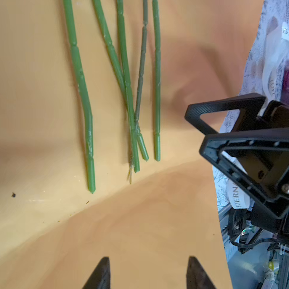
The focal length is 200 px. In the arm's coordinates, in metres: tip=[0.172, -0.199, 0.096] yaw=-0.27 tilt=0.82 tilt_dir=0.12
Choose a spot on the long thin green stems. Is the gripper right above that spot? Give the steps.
Long thin green stems: pixel (85, 105)
Where the gripper would land: (68, 206)
Error right in the image ≈ 0.015 m
Error up in the image ≈ 0.072 m
Image right, in the arm's axes = (cos(yaw), sin(yaw)) = (cos(-0.27), sin(-0.27)) = (0.964, -0.267)
Image up, in the arm's axes = (-sin(yaw), cos(yaw)) = (0.267, 0.964)
Move = error right · image right + error up · image up = 0.015 · (0.964, -0.267) + 0.072 · (0.267, 0.964) = (0.034, 0.065) m
Goal = tip + move = (0.172, -0.199) + (0.034, 0.065) = (0.206, -0.134) m
Length of the move = √(0.034² + 0.065²) = 0.073 m
Lined up (within 0.02 m)? 0.073 ≥ 0.02, so no
